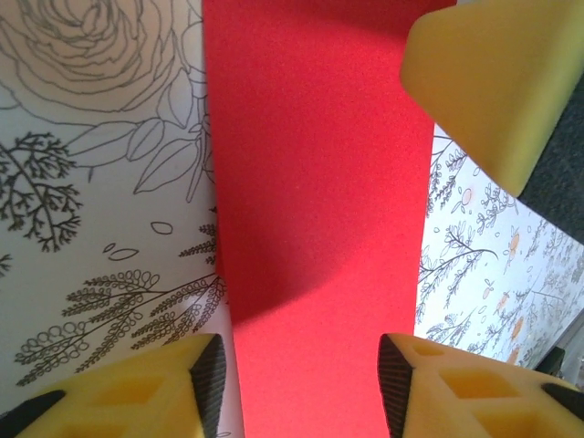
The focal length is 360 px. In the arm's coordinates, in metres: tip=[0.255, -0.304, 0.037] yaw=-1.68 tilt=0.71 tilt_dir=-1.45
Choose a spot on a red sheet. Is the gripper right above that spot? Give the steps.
Red sheet: at (323, 143)
Spot straight below the gripper: (256, 316)
Gap right in the image ≈ 0.025 m
Gap up in the image ≈ 0.051 m
Image right, in the arm's axes = (cos(yaw), sin(yaw)) = (cos(-1.68), sin(-1.68)) = (-0.109, -0.994)
Image up, in the arm's axes = (-sin(yaw), cos(yaw)) = (0.994, -0.109)
Move = gap right · image right + gap up · image up = 0.025 · (-0.109, -0.994) + 0.051 · (0.994, -0.109) = (0.048, -0.030) m
New position = tip + move = (0.255, -0.304) + (0.048, -0.030) = (0.303, -0.334) m
Length of the move = √(0.048² + (-0.030)²) = 0.057 m
Lined up (within 0.02 m)? 0.057 ≥ 0.02, so no
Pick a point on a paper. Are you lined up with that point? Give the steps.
Paper: at (108, 230)
Spot straight below the gripper: (256, 316)
Gap right in the image ≈ -0.036 m
Gap up in the image ≈ 0.036 m
Image right, in the arm's axes = (cos(yaw), sin(yaw)) = (cos(-1.68), sin(-1.68)) = (-0.109, -0.994)
Image up, in the arm's axes = (-sin(yaw), cos(yaw)) = (0.994, -0.109)
Move = gap right · image right + gap up · image up = -0.036 · (-0.109, -0.994) + 0.036 · (0.994, -0.109) = (0.040, 0.032) m
New position = tip + move = (0.255, -0.304) + (0.040, 0.032) = (0.295, -0.272) m
Length of the move = √(0.040² + 0.032²) = 0.051 m
Lined up (within 0.02 m)? 0.051 ≥ 0.02, so no
